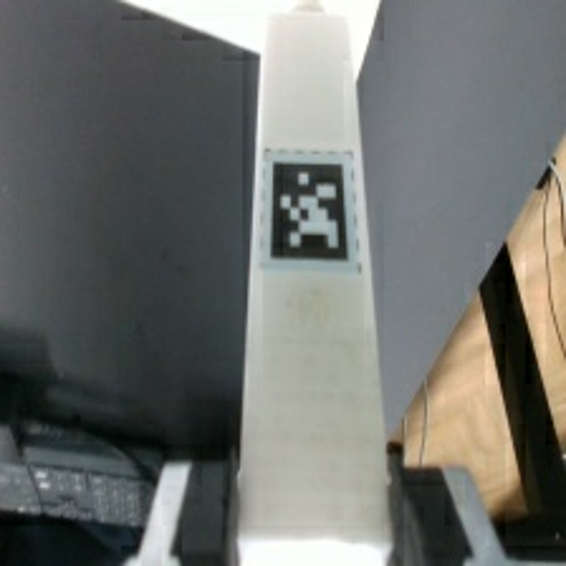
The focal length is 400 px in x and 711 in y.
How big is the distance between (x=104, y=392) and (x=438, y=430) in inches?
67.87

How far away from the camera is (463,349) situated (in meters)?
1.581

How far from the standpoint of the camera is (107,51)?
0.238 m

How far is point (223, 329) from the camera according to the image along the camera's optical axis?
36.6 cm

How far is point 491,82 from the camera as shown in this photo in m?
0.256

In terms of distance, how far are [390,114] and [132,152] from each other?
0.570 feet

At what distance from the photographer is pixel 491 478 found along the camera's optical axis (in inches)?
83.09

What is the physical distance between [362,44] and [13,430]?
14.87 inches

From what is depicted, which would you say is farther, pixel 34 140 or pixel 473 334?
pixel 473 334

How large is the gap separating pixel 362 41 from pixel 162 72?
121mm

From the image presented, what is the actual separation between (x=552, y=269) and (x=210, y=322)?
1438 mm

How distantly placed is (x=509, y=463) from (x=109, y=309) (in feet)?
7.136

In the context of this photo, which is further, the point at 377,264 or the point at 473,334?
the point at 473,334

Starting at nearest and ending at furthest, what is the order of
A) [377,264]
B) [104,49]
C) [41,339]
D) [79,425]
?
1. [104,49]
2. [377,264]
3. [41,339]
4. [79,425]

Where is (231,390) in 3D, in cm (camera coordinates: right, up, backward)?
(-5.8, -6.5, -41.4)

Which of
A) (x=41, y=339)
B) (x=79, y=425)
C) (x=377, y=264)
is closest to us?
(x=377, y=264)

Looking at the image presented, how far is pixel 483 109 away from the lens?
26.5 cm

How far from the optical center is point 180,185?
0.286 meters

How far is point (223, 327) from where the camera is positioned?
14.33 inches

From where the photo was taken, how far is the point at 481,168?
288 mm

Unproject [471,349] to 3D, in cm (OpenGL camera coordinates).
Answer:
(72.7, -15.9, -158.2)

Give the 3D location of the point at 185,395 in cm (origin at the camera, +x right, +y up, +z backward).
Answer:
(-10.6, -6.9, -41.6)

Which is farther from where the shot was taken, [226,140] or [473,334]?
[473,334]
